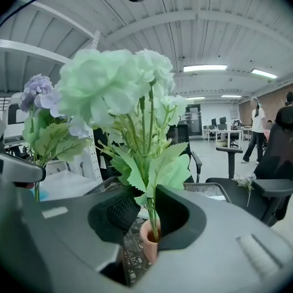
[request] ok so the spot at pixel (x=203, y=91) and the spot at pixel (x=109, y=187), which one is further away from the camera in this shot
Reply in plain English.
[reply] The spot at pixel (x=203, y=91) is the farther one.
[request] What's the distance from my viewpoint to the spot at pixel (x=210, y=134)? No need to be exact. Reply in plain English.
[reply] Estimated at 4.1m.
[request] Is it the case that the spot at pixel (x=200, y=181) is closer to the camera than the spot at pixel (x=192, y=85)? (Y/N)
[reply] Y.
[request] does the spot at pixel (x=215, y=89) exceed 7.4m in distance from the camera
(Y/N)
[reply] N.
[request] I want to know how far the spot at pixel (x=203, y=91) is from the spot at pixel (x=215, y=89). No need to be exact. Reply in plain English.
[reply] I get 0.7m.
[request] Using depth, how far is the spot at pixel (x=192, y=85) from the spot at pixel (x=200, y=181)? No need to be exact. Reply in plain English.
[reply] Just about 4.0m.
